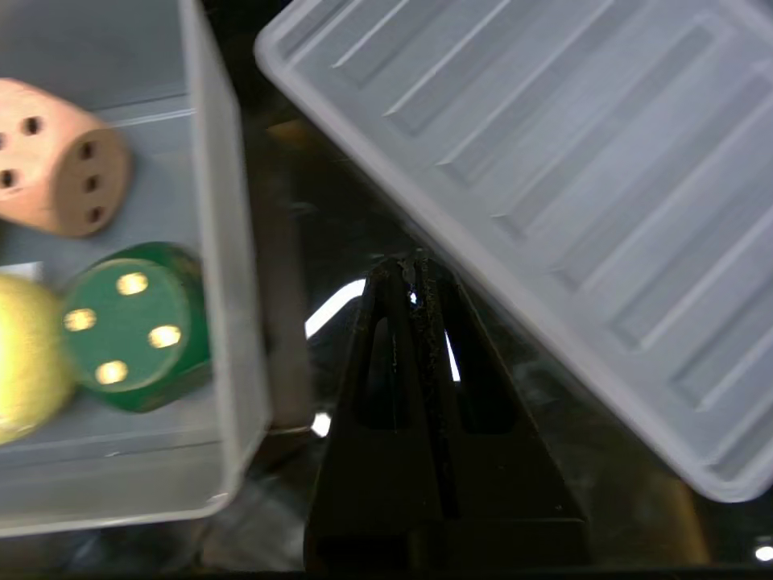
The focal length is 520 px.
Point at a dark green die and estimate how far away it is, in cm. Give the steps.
Pixel: (137, 327)
Opposite edges: (123, 250), (148, 410)
Span in pixels = sqrt((148 - 123)^2 + (410 - 250)^2) = 162 px
Real span ≈ 5.6 cm
Distance from the camera = focal length * real span / span in pixels = 520 * 5.6 / 162 = 18.0 cm
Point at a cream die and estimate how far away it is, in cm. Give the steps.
Pixel: (32, 156)
Opposite edges: (6, 219), (56, 97)
Span in pixels = sqrt((56 - 6)^2 + (219 - 97)^2) = 132 px
Real span ≈ 4.8 cm
Distance from the camera = focal length * real span / span in pixels = 520 * 4.8 / 132 = 18.9 cm
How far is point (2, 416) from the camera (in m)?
0.174
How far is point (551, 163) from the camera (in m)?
0.216
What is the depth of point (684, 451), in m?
0.197
